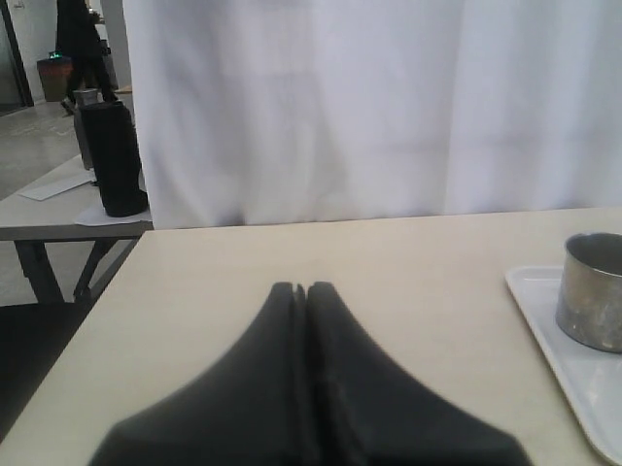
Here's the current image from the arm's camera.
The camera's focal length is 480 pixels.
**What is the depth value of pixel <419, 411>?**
Around 6.4 cm.

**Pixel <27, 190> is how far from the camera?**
Around 92.9 cm.

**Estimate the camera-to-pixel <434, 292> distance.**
Around 51.3 cm.

